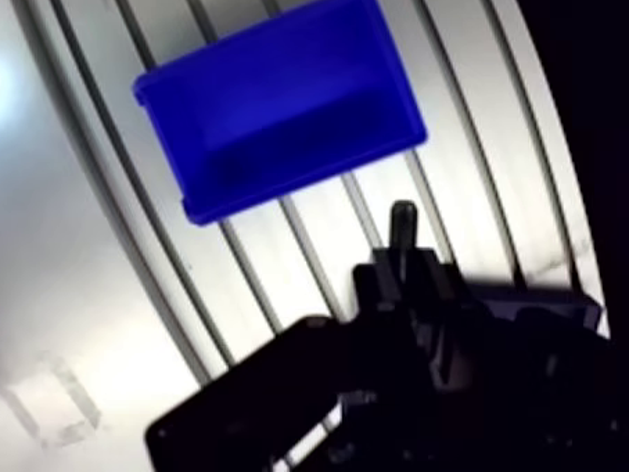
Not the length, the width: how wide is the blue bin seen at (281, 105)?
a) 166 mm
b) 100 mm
b
